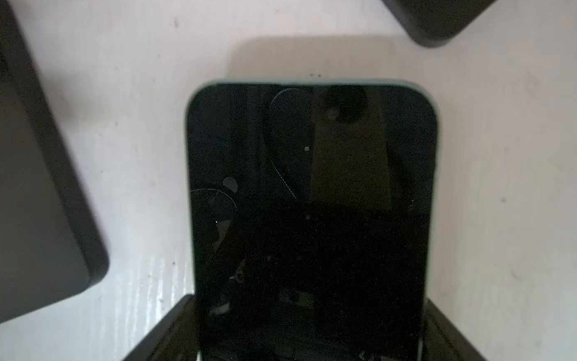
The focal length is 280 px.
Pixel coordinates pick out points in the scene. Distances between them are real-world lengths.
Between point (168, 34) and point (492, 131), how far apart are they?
0.116 m

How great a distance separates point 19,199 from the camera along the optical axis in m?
0.113

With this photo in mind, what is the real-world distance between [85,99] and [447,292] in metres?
0.148

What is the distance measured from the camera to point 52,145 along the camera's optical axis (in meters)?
0.110

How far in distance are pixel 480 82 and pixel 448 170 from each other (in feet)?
0.094

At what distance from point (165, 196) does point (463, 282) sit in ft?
0.365

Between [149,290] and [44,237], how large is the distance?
43mm

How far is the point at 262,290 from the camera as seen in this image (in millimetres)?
88

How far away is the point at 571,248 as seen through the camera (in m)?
0.088

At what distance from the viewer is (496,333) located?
9.7 cm

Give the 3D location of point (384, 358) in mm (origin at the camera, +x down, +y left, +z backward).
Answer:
(48, -28, -85)

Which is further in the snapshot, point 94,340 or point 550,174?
point 94,340

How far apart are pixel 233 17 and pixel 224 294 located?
8.6 cm

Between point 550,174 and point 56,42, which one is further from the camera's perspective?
point 56,42

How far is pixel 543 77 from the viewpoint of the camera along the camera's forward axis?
8.0 cm

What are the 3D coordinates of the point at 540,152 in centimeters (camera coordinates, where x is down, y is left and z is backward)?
(-0.8, -8.1, -8.4)

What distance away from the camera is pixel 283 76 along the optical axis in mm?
94

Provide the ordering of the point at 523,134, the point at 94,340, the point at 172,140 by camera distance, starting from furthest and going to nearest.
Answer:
the point at 94,340
the point at 172,140
the point at 523,134

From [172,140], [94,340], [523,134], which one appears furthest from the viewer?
[94,340]

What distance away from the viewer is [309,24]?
0.090 metres

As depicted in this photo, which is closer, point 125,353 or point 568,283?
point 568,283

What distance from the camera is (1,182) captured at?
0.113 metres

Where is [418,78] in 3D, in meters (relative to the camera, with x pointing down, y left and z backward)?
(-0.032, -0.043, -0.087)
